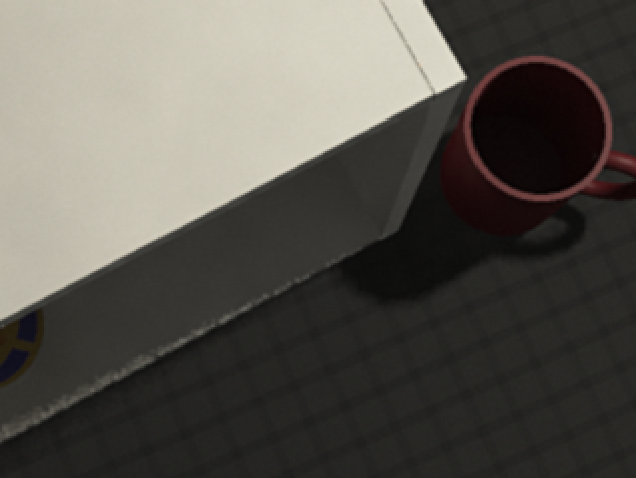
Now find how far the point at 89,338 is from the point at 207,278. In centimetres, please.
7.2 centimetres
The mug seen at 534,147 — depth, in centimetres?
69.1 centimetres
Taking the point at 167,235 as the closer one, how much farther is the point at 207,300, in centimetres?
29.9 centimetres
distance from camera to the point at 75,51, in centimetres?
37.6 centimetres
